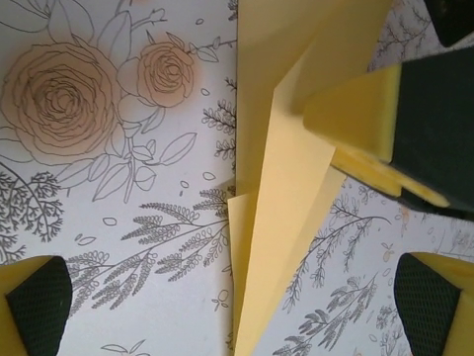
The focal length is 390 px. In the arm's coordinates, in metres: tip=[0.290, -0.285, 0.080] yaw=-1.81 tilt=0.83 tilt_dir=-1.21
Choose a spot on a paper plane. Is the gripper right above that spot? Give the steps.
Paper plane: pixel (285, 170)
Where the gripper would land: (114, 222)
Offset right in the picture ≈ 0.073 m
Offset up in the picture ≈ 0.014 m
Picture right, in the arm's axes = (cos(yaw), sin(yaw)) = (cos(-1.81), sin(-1.81)) = (-0.237, -0.972)
Picture up, in the arm's axes = (-sin(yaw), cos(yaw)) = (0.972, -0.237)
Move = offset right × picture right + offset up × picture up = 0.073 × (-0.237, -0.972) + 0.014 × (0.972, -0.237) = (-0.004, -0.074) m
New position = tip + move = (0.290, -0.285) + (-0.004, -0.074) = (0.286, -0.359) m
Distance to move = √((-0.004)² + (-0.074)²) = 0.074 m
Lined up (within 0.02 m)? 0.074 ≥ 0.02, so no
